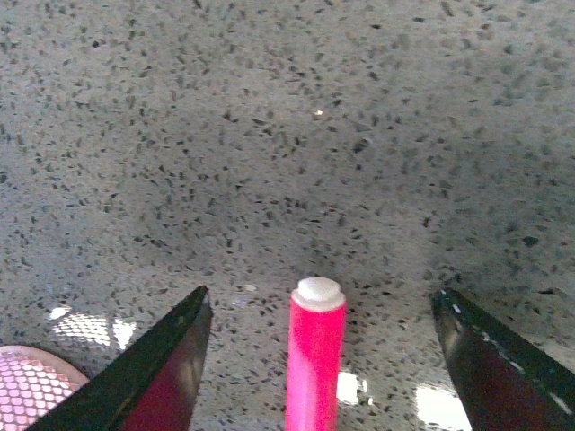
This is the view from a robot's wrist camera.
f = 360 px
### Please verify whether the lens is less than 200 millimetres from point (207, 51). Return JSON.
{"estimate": true}

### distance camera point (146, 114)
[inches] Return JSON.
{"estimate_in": 4.4}

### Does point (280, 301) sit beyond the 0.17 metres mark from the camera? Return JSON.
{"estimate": false}

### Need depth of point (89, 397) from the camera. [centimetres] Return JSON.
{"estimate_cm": 6.0}

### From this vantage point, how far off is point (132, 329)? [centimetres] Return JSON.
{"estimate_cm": 12.8}

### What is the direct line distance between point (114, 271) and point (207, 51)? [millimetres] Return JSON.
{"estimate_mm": 80}

